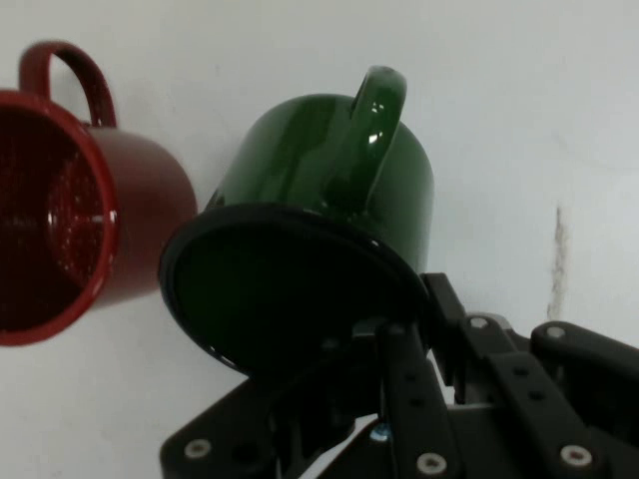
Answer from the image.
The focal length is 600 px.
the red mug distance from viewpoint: 12 inches
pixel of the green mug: (328, 191)
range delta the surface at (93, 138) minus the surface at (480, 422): 4 inches
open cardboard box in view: no
